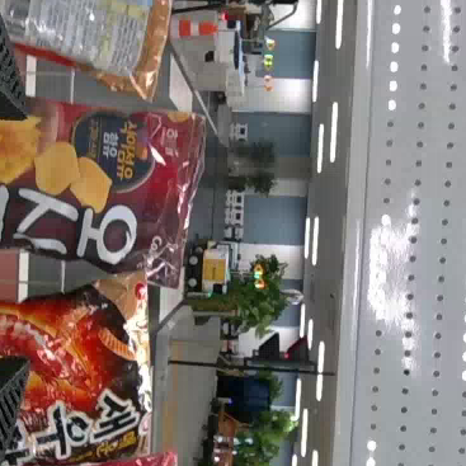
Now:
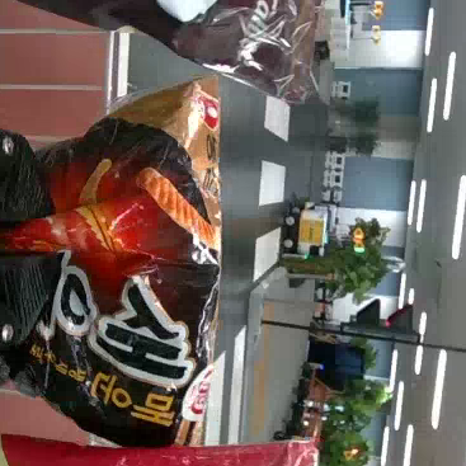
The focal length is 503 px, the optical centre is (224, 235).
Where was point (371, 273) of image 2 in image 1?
[271, 308]
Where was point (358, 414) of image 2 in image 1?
[267, 445]
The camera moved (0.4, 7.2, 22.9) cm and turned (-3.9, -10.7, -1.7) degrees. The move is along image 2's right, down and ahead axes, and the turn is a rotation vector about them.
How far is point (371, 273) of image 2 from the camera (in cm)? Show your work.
Match in image 1: (271, 308)
Lens distortion: small
Corrected for the turn = (271, 308) rotated by (3.9, 10.7, 1.7) degrees = (366, 278)
Parallax in x = 366 − 371 = -5 px, too small to triangulate
Estimated depth ≈ 713.8 cm
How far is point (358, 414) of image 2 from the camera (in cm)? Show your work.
Match in image 1: (267, 445)
Lens distortion: small
Corrected for the turn = (267, 445) rotated by (3.9, 10.7, 1.7) degrees = (356, 414)
Parallax in x = 356 − 358 = -2 px, too small to triangulate
Estimated depth ≈ 735.2 cm
